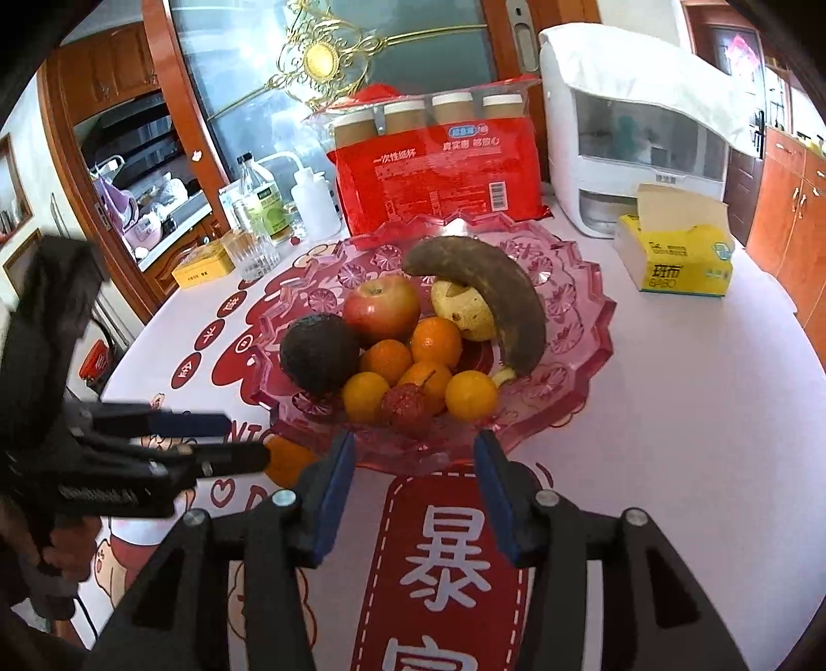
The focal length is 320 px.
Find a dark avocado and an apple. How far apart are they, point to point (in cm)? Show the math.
Dark avocado: pixel (319, 348), depth ≈ 19.0 cm
Apple: pixel (382, 308), depth ≈ 24.5 cm
Offset in the image plane ≈ 4.7 cm
Depth offset = 24.5 − 19.0 = 5.5 cm
Straight-line distance = √(offset in the image plane² + depth offset²) = √(4.7² + 5.5²) = 7.2 cm
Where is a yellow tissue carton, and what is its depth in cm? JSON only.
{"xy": [664, 243], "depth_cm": 23.6}
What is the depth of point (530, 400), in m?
0.17
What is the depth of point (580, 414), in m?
0.21
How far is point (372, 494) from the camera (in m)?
0.20
